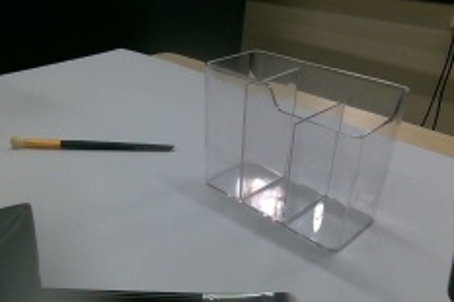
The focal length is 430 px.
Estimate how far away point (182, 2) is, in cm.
124.4
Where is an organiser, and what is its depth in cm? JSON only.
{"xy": [301, 145], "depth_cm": 26.2}
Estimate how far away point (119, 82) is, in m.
0.57
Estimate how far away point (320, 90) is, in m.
0.30
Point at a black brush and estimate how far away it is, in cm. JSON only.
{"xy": [182, 299], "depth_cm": 24.1}
